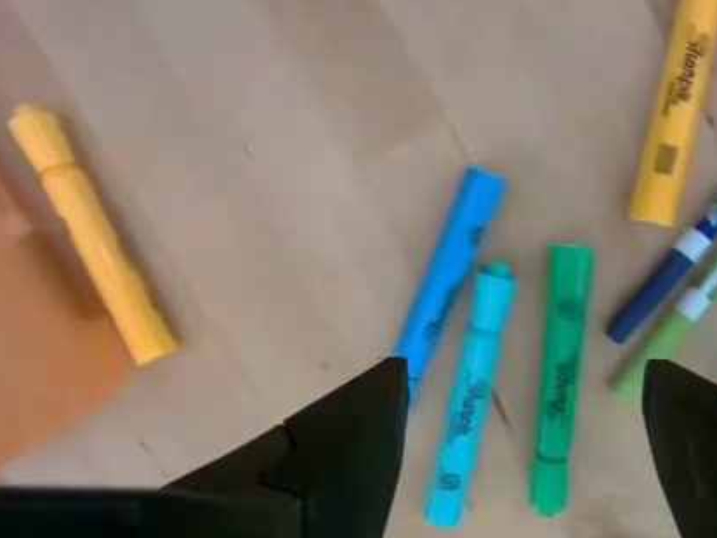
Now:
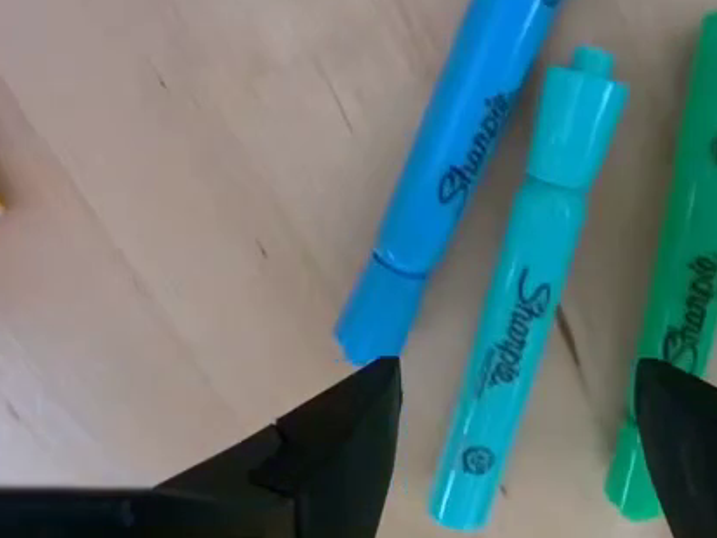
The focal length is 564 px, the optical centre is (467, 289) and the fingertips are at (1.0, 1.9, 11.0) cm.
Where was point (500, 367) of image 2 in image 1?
[460, 426]
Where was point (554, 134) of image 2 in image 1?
[482, 305]
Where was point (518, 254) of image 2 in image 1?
[467, 365]
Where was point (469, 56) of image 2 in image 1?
[436, 269]
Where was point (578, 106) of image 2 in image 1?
[492, 291]
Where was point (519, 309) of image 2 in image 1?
[468, 393]
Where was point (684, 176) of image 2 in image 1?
[549, 322]
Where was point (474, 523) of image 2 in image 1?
[452, 523]
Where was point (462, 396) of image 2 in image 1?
[440, 445]
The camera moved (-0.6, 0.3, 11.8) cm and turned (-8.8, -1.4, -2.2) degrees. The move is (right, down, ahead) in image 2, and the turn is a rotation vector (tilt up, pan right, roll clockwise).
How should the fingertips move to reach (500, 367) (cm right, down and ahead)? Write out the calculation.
In image 1: (460, 426)
Lens distortion: small
With the camera's turn undone = (460, 426) rotated by (8.8, 1.4, 2.2) degrees = (470, 337)
Disparity in x = 470 − 500 = -30 px
Pixels from centre = 470 − 467 = 3 px
Depth = (focal length × move right − pixels from centre × move ahead) / disparity = (564 × (-0.6) − 3 × 11.8) / (-30) = (-338.4 − 35.4) / (-30) = -373.8 / (-30) = 12.5 cm
Right of the camera = (x − centre x) × depth / focal length = (500 − 467) × 12.5 / 564 = 0.7 cm
Down from the camera = (y − centre y) × depth / focal length = (367 − 289) × 12.5 / 564 = 1.7 cm
Offset = (right, down, depth) − fingertips = (0.7, 1.7, 12.5) − (1.0, 1.9, 11.0) = (-0.3, -0.2, 1.5) cm
Would the fingertips close on that exact spot? maybe
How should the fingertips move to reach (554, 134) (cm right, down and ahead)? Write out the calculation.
In image 1: (482, 305)
Lens distortion: small
With the camera's turn undone = (482, 305) rotated by (8.8, 1.4, 2.2) degrees = (497, 219)
Disparity in y = 219 − 134 = 85 px
Pixels from centre = 219 − 289 = -70 px
Depth = (focal length × move down − pixels from centre × move ahead) / disparity = (564 × 0.3 − (-70) × 11.8) / 85 = (169.2 − (-826)) / 85 = 995.2 / 85 = 11.7 cm
Right of the camera = (x − centre x) × depth / focal length = (554 − 467) × 11.7 / 564 = 1.8 cm
Down from the camera = (y − centre y) × depth / focal length = (134 − 289) × 11.7 / 564 = -3.2 cm
Offset = (right, down, depth) − fingertips = (1.8, -3.2, 11.7) − (1.0, 1.9, 11.0) = (0.8, -5.1, 0.7) cm
Would the fingertips close on that exact spot? no
